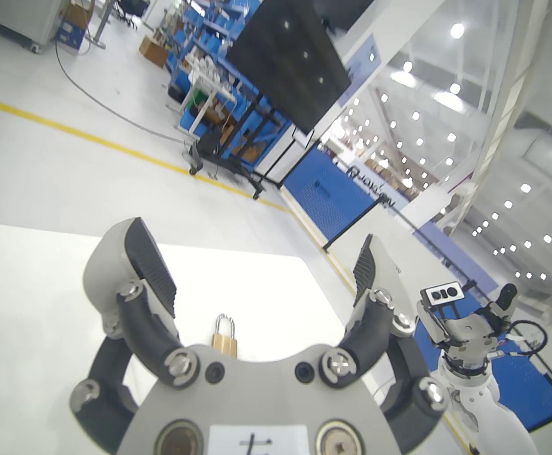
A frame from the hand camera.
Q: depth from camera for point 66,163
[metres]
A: 1.18 meters
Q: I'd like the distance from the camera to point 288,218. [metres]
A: 3.21 meters
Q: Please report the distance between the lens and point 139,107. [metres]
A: 2.41 meters
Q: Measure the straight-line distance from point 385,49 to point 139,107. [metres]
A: 3.11 meters
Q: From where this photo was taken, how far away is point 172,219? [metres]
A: 1.50 meters
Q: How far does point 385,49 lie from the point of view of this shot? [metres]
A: 2.53 meters
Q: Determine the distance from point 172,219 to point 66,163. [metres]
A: 0.72 meters
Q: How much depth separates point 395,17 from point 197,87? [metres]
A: 0.84 meters
